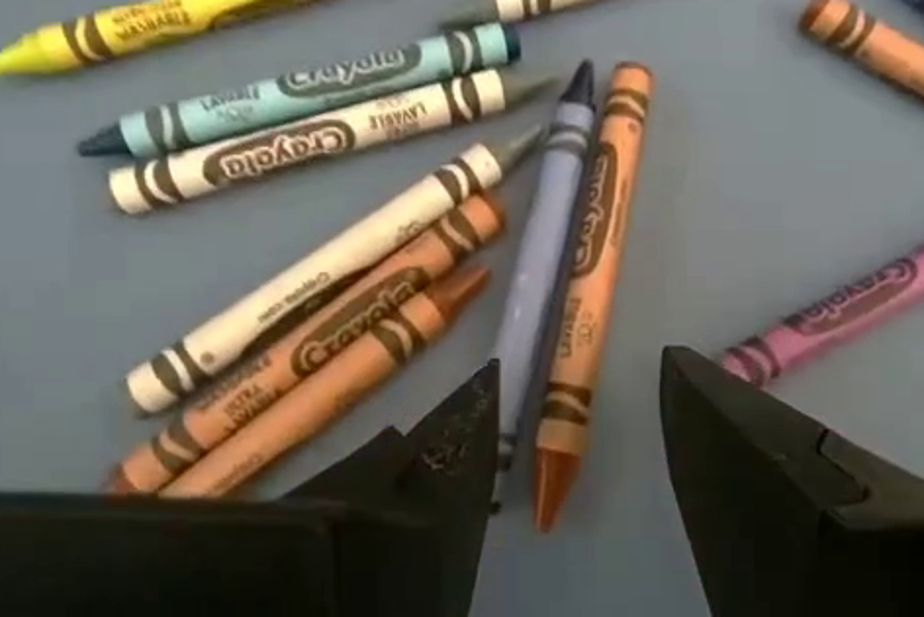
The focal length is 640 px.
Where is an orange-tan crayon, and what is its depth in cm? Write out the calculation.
Pixel: (613, 173)
Edge pixels: (544, 531), (634, 64)
Apparent size = sqrt((634 - 544)^2 + (531 - 64)^2) = 476 px
Real size: about 9.2 cm
Distance from the camera = focal length * real size / apparent size = 640 * 9.2 / 476 = 12.4 cm
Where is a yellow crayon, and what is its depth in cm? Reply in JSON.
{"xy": [122, 30], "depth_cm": 12.8}
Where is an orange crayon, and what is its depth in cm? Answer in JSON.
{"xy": [414, 326], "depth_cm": 11.4}
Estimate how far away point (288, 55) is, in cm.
13.4
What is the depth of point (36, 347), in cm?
11.5
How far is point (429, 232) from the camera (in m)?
0.12
